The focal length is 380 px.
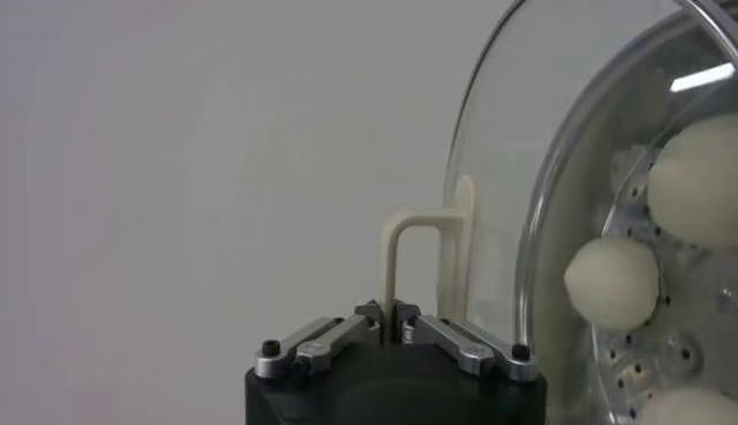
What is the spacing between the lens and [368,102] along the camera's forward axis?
54.0 centimetres

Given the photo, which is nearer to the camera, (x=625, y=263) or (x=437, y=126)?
(x=625, y=263)

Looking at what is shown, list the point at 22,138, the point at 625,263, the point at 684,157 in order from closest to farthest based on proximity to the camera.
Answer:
the point at 684,157 < the point at 625,263 < the point at 22,138

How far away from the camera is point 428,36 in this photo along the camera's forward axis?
21.21 inches

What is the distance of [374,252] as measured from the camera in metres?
0.540

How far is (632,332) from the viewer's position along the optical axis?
284 mm

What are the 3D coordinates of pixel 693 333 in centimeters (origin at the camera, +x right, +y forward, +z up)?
(20.5, 23.9, -7.5)

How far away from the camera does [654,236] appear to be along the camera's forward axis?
27.8 centimetres

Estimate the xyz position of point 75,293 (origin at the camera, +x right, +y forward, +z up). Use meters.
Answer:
(-0.419, 0.533, -0.113)

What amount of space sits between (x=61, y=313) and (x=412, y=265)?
50.3cm

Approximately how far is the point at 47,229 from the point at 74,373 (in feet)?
0.681

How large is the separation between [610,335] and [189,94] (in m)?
0.572

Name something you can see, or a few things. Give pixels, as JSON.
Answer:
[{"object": "handle", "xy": [420, 232]}, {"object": "cover", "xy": [507, 162]}]

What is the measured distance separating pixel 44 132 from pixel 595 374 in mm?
726

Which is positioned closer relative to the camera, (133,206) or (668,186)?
(668,186)

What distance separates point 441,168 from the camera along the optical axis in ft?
1.775

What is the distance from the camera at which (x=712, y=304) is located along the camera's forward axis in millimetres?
229

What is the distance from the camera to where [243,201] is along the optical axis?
0.538 metres
